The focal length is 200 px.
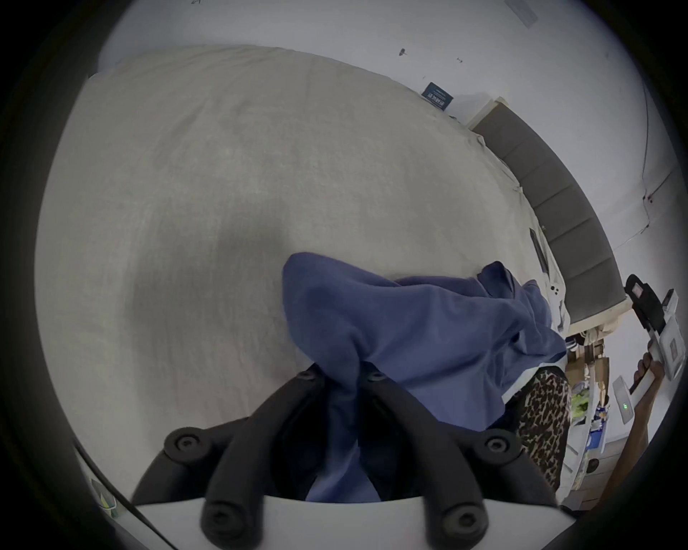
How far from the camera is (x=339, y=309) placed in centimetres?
11.0

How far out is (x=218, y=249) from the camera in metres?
0.11

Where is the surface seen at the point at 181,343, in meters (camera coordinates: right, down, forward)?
(-0.087, 0.036, 0.082)

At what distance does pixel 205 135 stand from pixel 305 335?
0.20 metres

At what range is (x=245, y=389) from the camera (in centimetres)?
8.9

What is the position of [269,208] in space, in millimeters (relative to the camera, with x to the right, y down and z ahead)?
(-53, -48, 133)

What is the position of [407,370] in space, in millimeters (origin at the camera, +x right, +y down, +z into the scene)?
(45, 68, 132)

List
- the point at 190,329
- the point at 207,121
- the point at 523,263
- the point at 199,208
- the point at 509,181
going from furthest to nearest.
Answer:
the point at 509,181 → the point at 523,263 → the point at 207,121 → the point at 199,208 → the point at 190,329

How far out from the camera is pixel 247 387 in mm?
90

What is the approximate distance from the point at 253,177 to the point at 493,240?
375 mm

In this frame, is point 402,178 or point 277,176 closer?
point 277,176

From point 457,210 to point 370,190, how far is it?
6.38 inches

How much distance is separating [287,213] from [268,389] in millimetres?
115

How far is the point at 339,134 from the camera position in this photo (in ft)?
0.67

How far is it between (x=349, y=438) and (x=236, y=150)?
22.2 cm

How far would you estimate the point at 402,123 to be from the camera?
0.32 m

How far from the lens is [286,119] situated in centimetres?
17.9

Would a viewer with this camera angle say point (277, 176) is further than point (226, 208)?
Yes

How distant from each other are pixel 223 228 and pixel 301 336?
0.275 feet

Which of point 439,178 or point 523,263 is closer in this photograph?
point 439,178

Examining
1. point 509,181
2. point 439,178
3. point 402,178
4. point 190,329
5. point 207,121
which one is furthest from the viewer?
point 509,181

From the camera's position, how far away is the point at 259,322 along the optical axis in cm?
10.6

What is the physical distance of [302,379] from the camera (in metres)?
0.09
